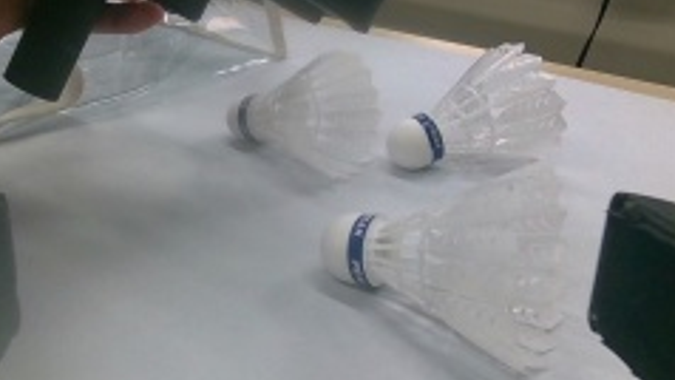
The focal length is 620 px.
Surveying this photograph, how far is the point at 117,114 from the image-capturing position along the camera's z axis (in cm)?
36.4

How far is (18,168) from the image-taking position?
295 mm

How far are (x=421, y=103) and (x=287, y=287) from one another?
0.21 meters

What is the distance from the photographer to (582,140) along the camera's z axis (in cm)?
36.6

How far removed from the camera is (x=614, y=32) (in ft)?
4.79

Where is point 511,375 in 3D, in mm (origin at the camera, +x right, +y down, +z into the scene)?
(52, 57, 199)

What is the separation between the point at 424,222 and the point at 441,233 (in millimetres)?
11

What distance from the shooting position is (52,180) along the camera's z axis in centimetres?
28.7

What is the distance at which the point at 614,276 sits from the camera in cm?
9.9

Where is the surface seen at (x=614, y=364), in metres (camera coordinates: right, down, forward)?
(0.085, 0.054, 0.207)

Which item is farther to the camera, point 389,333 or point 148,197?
point 148,197

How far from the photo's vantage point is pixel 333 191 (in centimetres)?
29.5

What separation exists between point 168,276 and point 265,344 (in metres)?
0.05

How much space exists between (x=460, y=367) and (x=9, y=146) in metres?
0.26

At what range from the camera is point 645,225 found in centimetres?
9.3

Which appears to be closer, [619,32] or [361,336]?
[361,336]

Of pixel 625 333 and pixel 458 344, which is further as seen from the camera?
pixel 458 344

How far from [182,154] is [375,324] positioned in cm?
15.7

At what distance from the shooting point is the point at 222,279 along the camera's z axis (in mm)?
229

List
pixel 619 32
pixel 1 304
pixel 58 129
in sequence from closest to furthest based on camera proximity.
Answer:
pixel 1 304, pixel 58 129, pixel 619 32

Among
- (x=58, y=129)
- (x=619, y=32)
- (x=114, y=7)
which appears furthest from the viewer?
(x=619, y=32)

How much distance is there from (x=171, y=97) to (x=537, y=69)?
21.9cm

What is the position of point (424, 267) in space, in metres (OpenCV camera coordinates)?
(0.026, 0.024, 0.199)
